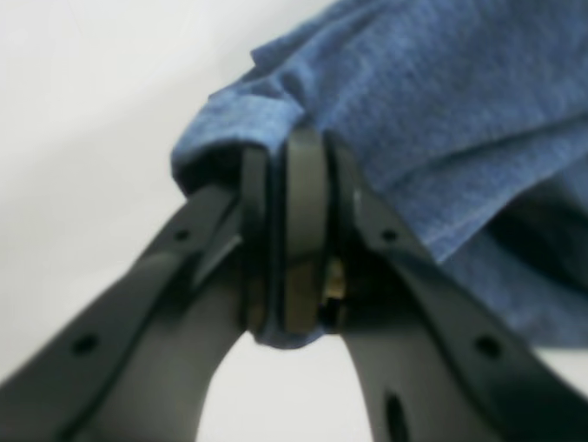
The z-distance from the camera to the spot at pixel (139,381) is 64 millimeters.
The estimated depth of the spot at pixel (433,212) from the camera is 137 millimeters.
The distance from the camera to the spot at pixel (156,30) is 175 millimeters.
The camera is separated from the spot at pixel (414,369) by 72 millimeters.
